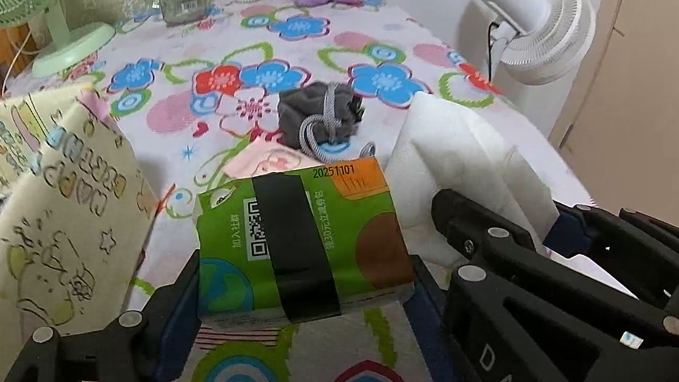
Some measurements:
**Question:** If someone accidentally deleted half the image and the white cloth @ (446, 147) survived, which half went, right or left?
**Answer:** left

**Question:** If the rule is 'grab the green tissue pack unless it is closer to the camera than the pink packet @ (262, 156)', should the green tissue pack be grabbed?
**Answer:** no

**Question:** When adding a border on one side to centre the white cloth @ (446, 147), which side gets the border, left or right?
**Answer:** right

